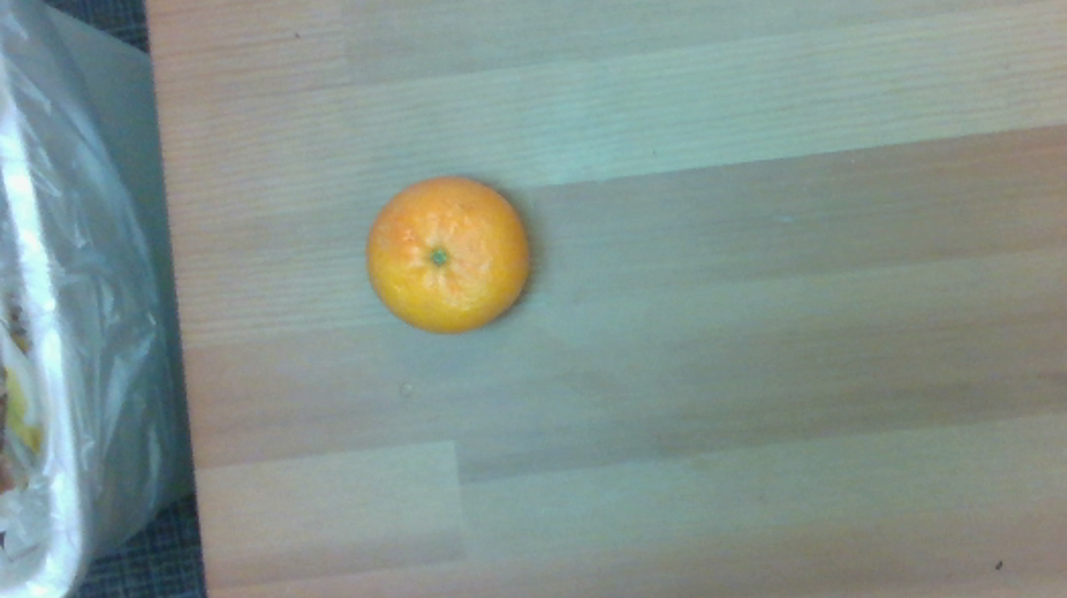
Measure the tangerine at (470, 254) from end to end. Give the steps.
Physical size ~ 5.3 cm
Opposite edges: (368, 254), (528, 254)
Size in pixels = 528 - 368 = 160 px
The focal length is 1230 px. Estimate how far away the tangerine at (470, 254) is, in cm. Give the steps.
Depth = focal length * physical size / size in pixels = 1230 * 5.3 / 160 = 40.7 cm
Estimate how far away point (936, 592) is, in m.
0.431
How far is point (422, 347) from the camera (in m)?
0.439
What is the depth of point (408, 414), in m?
0.439
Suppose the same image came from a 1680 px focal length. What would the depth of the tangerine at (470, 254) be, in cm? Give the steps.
Depth = focal length * physical size / size in pixels = 1680 * 5.3 / 160 = 55.6 cm
